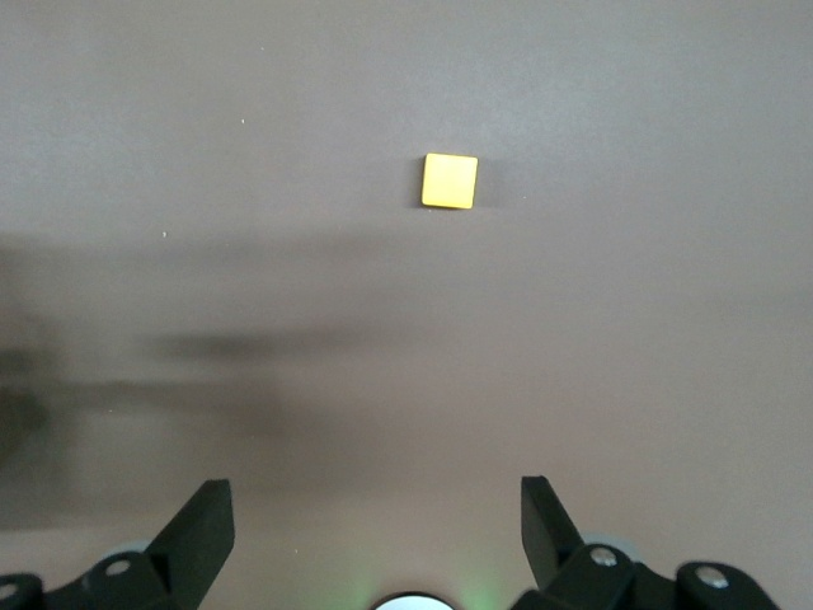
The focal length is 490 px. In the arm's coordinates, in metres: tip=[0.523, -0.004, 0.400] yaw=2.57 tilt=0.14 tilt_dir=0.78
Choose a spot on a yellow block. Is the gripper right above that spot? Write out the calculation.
Yellow block: pixel (450, 174)
Spot straight below the gripper: (407, 268)
Gap right in the image: about 0.046 m
Gap up in the image: about 0.102 m
Image right, in the arm's axes = (cos(yaw), sin(yaw)) = (cos(2.57), sin(2.57)) = (-0.841, 0.541)
Image up, in the arm's axes = (-sin(yaw), cos(yaw)) = (-0.541, -0.841)
Move = gap right * image right + gap up * image up = 0.046 * (-0.841, 0.541) + 0.102 * (-0.541, -0.841) = (-0.094, -0.061) m
New position = tip + move = (0.523, -0.004) + (-0.094, -0.061) = (0.429, -0.065) m
Length of the move = sqrt((-0.094)^2 + (-0.061)^2) = 0.112 m
Lined up (within 0.02 m)? 0.112 >= 0.02, so no
